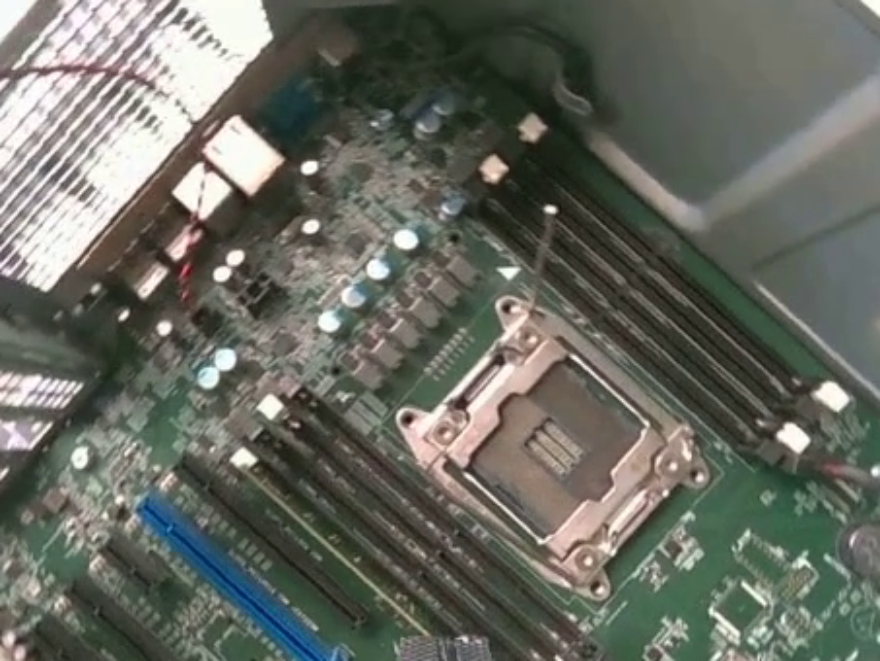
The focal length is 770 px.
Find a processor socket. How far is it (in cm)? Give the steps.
Pixel: (548, 442)
Opposite edges: (469, 374), (642, 524)
Size in the image = √((642 − 469)² + (524 − 374)²) = 229 px
Physical size ≈ 8.5 cm
Distance = focal length × physical size ÷ size in the image = 770 × 8.5 ÷ 229 = 28.6 cm
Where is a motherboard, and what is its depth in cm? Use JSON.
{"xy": [449, 397], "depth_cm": 28.6}
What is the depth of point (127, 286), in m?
0.281
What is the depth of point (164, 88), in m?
0.225
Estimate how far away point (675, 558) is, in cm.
28.8
